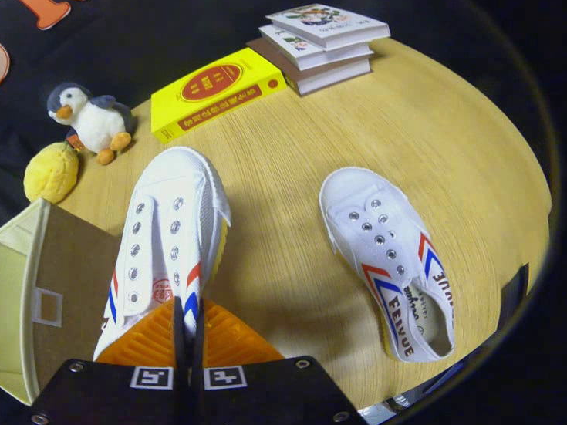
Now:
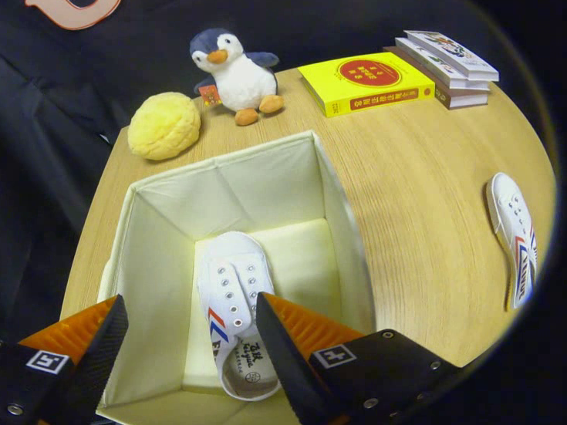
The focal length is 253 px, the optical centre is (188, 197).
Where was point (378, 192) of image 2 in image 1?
hidden
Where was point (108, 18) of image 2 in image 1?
[5, 78]
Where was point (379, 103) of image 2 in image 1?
[212, 115]
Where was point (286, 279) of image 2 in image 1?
hidden
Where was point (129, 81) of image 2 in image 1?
[38, 130]
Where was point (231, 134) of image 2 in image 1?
[98, 174]
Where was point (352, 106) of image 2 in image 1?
[183, 126]
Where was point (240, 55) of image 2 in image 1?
[84, 104]
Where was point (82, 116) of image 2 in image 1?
[13, 166]
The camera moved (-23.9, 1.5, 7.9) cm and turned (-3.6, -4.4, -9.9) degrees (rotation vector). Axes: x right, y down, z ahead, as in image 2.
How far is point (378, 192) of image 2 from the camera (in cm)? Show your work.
Same point in image 1: hidden, so can't triangulate
Depth by eye ≈ 27.2 cm
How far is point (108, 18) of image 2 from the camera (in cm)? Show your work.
Same point in image 1: (5, 78)
Lens distortion: too large to triangulate
Depth by eye ≈ 51.9 cm
